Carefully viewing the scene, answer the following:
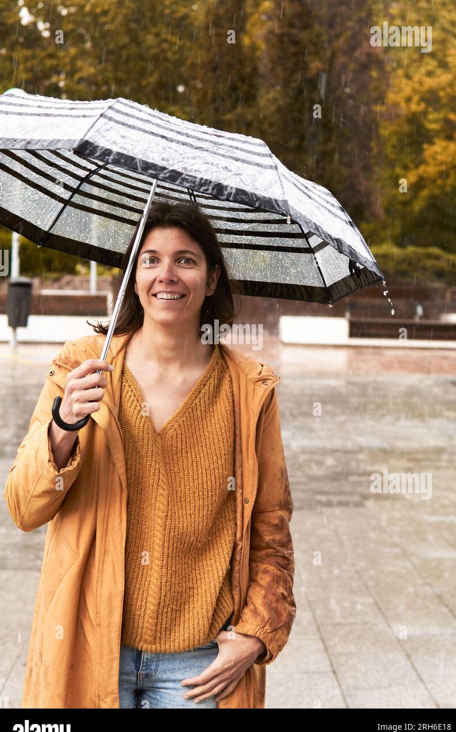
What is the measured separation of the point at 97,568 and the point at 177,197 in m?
1.20

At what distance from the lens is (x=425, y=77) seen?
33086 mm

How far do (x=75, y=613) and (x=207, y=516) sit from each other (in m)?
0.40

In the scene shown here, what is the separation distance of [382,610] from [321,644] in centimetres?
61

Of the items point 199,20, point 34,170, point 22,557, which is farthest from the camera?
point 199,20

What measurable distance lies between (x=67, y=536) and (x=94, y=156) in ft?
3.00

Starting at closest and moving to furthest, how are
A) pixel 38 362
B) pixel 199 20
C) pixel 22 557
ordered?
1. pixel 22 557
2. pixel 38 362
3. pixel 199 20

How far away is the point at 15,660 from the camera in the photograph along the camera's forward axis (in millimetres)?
4768

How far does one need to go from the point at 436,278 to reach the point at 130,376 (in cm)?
3272

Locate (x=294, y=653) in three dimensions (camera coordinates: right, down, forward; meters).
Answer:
(0.35, 1.49, 4.99)

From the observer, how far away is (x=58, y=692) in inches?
92.2

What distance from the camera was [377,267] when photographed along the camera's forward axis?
2698 millimetres

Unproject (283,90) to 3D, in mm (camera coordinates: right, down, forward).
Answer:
(1499, -7464, 25963)

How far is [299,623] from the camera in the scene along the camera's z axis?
539cm

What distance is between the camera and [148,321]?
2539 millimetres

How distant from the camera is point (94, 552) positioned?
235 centimetres

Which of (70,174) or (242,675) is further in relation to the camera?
(70,174)

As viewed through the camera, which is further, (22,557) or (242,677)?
(22,557)

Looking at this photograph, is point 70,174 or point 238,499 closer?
point 238,499

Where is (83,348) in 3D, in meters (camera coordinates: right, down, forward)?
(-0.37, -0.04, 2.47)

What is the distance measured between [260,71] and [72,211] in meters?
26.4

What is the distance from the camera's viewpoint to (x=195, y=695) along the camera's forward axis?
2383mm

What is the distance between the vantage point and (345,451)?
32.9 feet
